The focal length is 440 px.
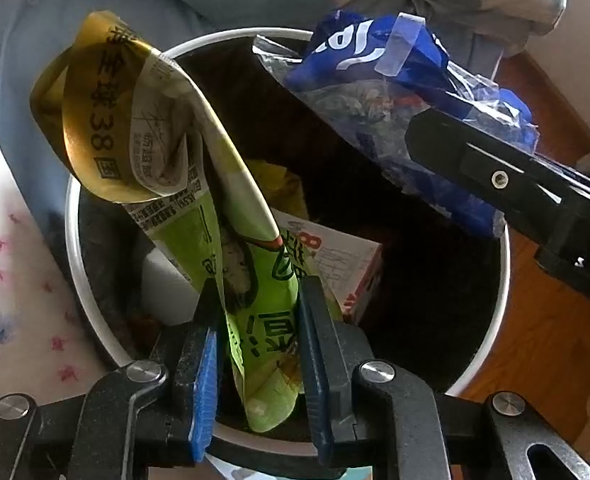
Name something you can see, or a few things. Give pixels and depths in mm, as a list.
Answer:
- trash bin (81, 274): 138 mm

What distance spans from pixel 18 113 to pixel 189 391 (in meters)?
0.26

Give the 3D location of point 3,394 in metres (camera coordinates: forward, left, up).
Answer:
(0.129, 0.105, -0.062)

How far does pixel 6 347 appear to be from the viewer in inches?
5.35

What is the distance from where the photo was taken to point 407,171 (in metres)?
0.14

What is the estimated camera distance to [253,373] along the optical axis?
0.11m

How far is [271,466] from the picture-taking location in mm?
162

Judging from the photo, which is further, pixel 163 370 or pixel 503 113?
pixel 503 113

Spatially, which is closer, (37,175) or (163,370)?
(163,370)

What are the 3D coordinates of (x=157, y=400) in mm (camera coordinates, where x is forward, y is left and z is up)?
(76, 25, -31)

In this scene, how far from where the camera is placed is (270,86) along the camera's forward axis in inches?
9.06

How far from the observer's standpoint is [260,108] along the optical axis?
241 millimetres

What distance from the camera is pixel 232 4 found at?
302 mm

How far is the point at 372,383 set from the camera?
7.7cm

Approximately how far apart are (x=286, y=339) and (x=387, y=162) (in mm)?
73

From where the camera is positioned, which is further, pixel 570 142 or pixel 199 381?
pixel 570 142

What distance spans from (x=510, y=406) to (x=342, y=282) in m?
0.16

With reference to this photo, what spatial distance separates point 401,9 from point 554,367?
1009mm
